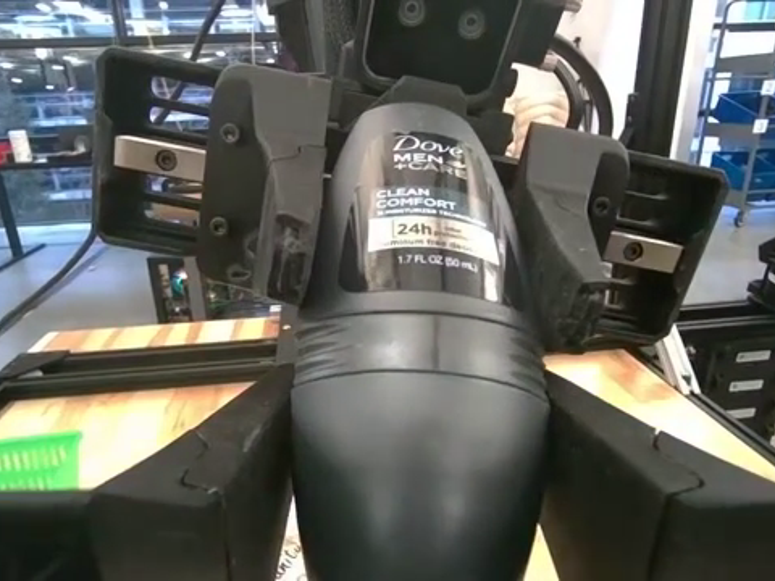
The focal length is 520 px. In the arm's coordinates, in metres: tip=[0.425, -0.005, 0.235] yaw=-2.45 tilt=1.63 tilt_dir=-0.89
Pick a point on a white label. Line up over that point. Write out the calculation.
White label: at (451, 238)
Going straight down, the gripper lands at: (415, 386)
Offset right in the picture ≈ 0.006 m
Offset up in the picture ≈ -0.008 m (measured in the arm's xy plane; from this camera angle, the point appears above the landing spot)
Picture right, in the arm's axes = (cos(yaw), sin(yaw)) = (cos(-2.45), sin(-2.45)) = (-0.770, -0.638)
Picture up, in the arm's axes = (-sin(yaw), cos(yaw)) = (0.638, -0.770)
Move = offset right × picture right + offset up × picture up = 0.006 × (-0.770, -0.638) + (-0.008) × (0.638, -0.770) = (-0.010, 0.002) m
Target = tip + move = (0.425, -0.005) + (-0.010, 0.002) = (0.415, -0.003) m
Length of the move = √((-0.010)² + 0.002²) = 0.010 m
Lined up before the move (within 0.02 m)? 0.010 < 0.02, so yes
